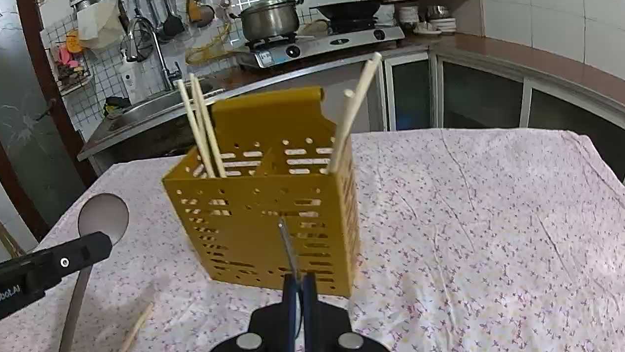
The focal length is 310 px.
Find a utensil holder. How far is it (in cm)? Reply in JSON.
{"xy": [275, 139], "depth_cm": 27.9}
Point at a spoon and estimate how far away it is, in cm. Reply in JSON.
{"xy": [104, 212], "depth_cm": 17.3}
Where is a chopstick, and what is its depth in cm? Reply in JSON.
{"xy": [182, 87], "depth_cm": 28.3}
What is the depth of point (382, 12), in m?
1.417
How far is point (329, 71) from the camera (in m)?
1.151
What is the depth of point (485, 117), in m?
1.137
